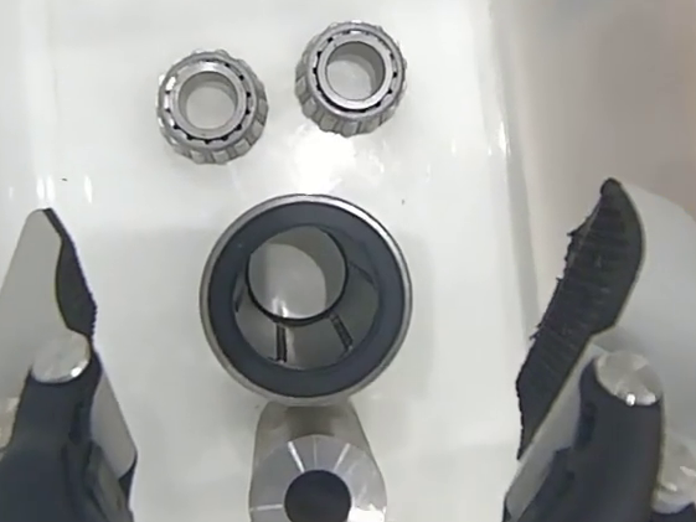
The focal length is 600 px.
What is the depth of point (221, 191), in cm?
21.0
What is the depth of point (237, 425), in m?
0.21
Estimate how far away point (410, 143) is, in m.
0.21
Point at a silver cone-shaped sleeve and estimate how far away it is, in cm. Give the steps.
Location: (314, 496)
Edges: (251, 486), (383, 486)
Apparent span = 383 - 251 = 132 px
True span: about 3.6 cm
Depth = focal length * true span / apparent span = 600 * 3.6 / 132 = 16.4 cm
